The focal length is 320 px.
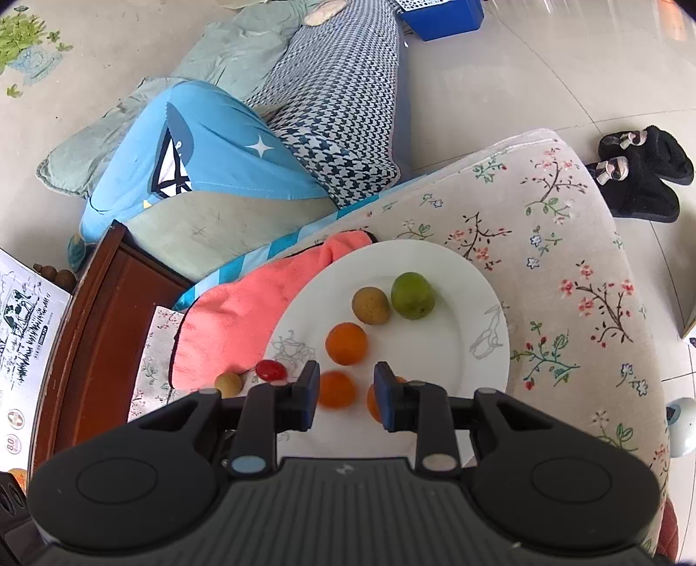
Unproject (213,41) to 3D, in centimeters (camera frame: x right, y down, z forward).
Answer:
(-49.8, -96.8, 88.8)

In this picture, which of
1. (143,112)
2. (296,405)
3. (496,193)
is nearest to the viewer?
(296,405)

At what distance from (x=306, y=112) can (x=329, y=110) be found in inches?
1.76

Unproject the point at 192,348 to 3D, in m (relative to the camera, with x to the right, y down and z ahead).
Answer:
(-0.178, 0.065, 0.352)

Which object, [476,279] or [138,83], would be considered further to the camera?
[138,83]

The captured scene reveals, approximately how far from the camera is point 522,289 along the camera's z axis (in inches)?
7.62

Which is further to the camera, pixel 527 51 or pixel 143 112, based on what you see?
pixel 527 51

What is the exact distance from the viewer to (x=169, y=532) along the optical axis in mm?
35

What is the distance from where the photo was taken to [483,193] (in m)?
0.247

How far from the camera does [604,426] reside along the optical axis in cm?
12.4

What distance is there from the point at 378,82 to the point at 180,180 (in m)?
0.596

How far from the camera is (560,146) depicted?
22.2 cm

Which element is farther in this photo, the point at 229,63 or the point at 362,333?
the point at 229,63

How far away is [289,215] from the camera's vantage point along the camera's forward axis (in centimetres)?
38.5

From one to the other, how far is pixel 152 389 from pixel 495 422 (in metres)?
0.470

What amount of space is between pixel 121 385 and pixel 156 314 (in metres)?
0.131

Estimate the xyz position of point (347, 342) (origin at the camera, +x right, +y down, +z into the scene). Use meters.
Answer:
(0.003, 0.034, 0.225)

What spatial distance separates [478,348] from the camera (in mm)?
183

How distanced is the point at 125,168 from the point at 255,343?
0.285 meters

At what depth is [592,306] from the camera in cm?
15.8

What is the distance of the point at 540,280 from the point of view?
0.616 feet

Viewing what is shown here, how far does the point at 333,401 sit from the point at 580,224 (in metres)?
0.216

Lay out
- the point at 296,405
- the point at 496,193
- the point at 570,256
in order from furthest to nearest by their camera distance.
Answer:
the point at 496,193, the point at 570,256, the point at 296,405
